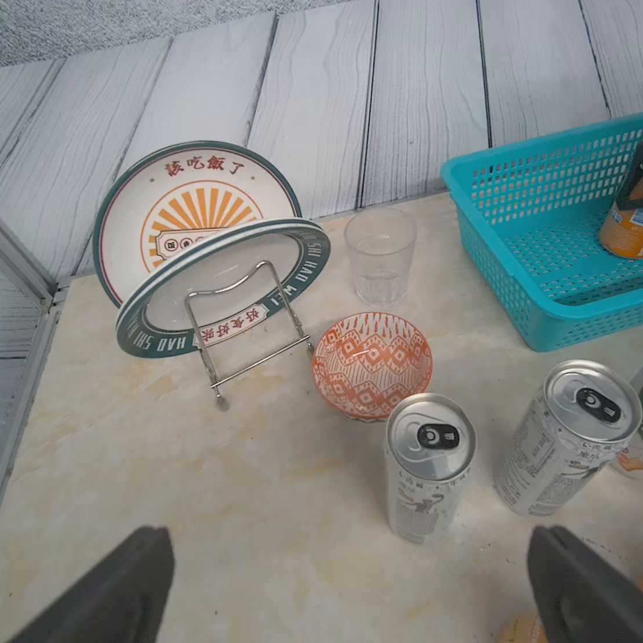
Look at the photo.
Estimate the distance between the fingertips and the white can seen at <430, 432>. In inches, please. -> about 5.9 in
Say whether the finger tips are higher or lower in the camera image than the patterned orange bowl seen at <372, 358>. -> lower
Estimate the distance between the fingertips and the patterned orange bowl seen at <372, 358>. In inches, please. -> about 12.8 in
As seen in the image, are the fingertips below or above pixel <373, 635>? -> above
